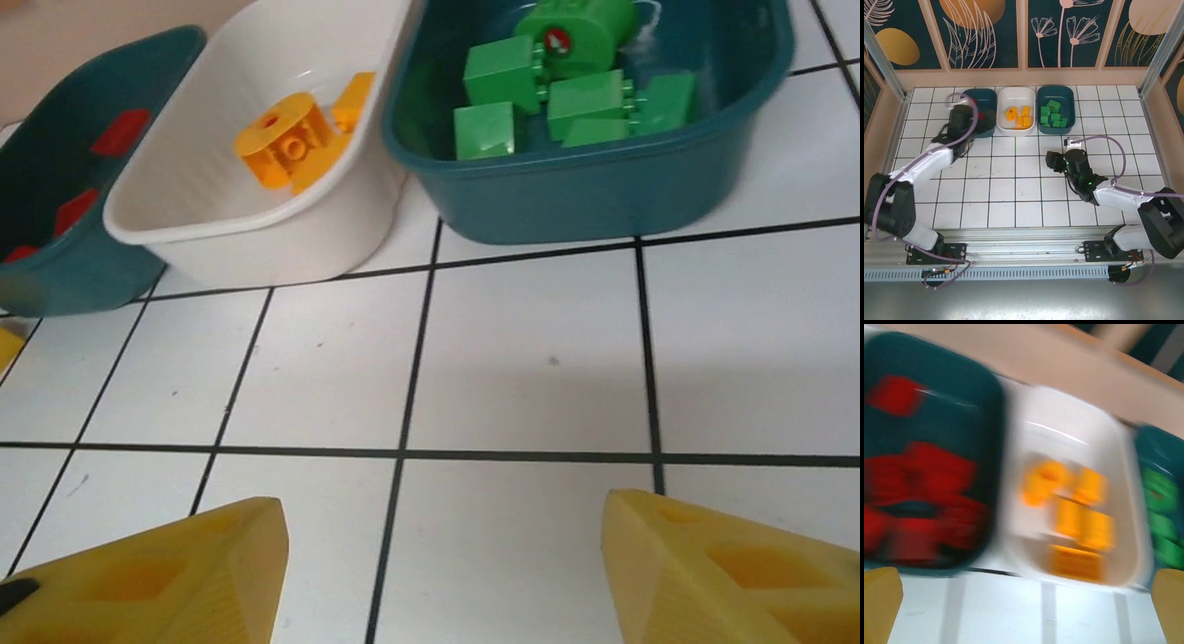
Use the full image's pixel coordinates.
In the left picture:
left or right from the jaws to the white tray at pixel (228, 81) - left
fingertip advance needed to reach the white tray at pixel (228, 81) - 35 centimeters
